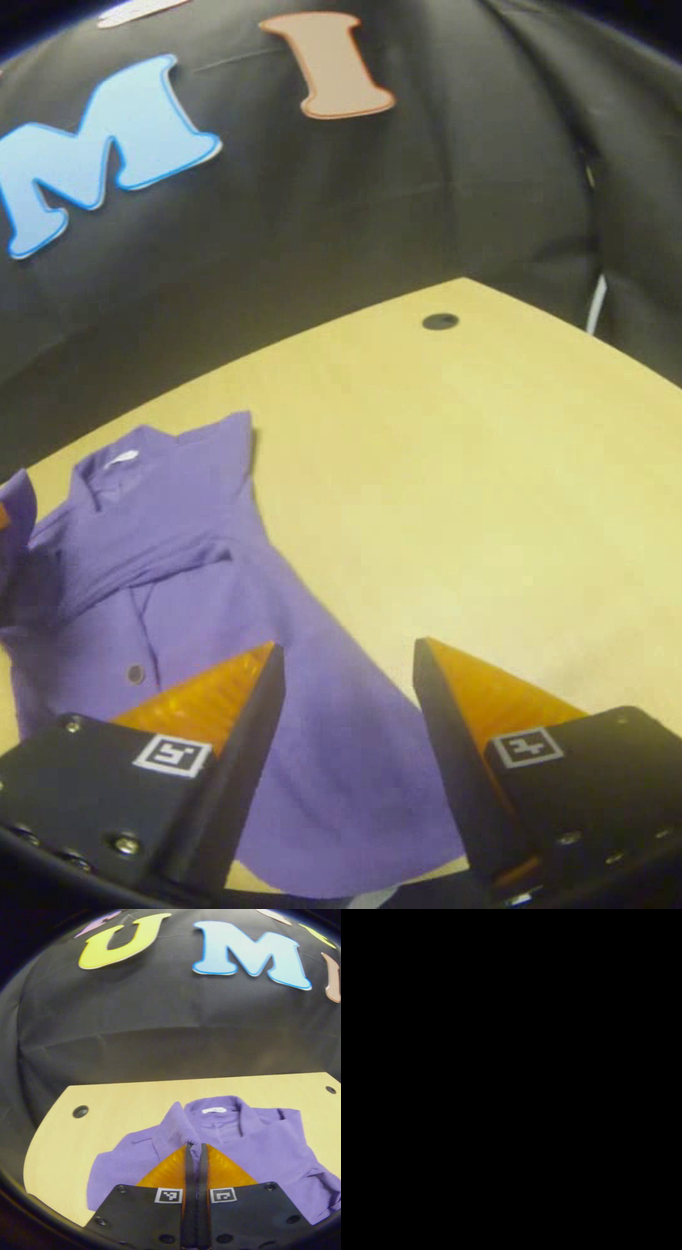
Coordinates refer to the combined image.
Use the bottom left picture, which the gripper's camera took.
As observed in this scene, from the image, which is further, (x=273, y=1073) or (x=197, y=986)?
(x=273, y=1073)

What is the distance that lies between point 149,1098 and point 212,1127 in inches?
8.19

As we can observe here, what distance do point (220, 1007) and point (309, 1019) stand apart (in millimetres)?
348

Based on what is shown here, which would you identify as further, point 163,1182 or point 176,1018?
point 176,1018

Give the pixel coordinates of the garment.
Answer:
(224,1150)

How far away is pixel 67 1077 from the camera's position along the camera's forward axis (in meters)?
0.543

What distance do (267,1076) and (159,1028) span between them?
415 mm

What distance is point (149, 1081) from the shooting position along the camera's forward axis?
0.514 m

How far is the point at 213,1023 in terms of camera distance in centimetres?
38.8

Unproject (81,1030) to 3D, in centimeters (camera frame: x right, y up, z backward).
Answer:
(-30.5, 18.6, -42.1)

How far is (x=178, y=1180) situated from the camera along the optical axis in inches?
3.12

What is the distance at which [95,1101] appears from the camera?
413 mm

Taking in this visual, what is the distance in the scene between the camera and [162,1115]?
1.146ft

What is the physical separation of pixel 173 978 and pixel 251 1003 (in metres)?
0.233

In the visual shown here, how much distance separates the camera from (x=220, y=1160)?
10.1 centimetres

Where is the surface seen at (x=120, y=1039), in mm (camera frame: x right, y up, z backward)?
(-155, 137, -431)

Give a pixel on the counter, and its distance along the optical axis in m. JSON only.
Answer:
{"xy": [92, 1136], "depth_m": 0.297}

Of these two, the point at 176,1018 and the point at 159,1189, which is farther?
the point at 176,1018

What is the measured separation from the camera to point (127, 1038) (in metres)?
0.428
